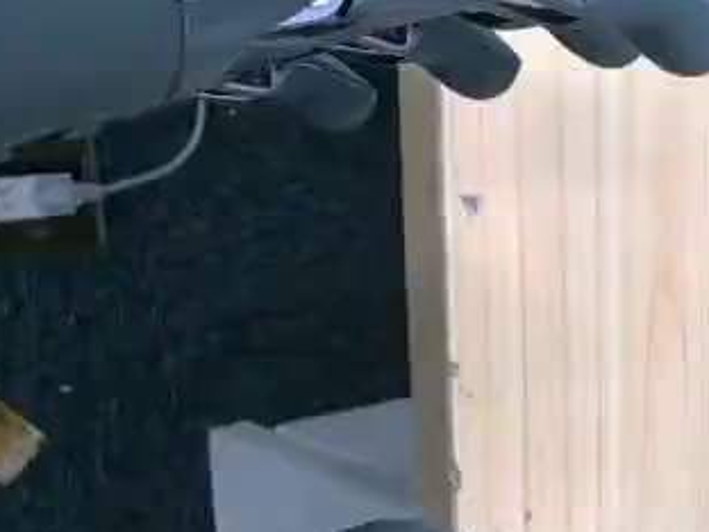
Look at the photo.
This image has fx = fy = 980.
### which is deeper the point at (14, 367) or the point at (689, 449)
the point at (14, 367)

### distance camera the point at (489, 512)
around 23.6 centimeters

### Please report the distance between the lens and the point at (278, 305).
around 102.3 centimeters

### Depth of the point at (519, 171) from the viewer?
around 23.7 centimeters

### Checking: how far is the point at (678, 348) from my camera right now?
around 27.1 centimeters

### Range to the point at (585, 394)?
around 25.2 centimeters

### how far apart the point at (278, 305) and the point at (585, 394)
around 78.3 centimeters

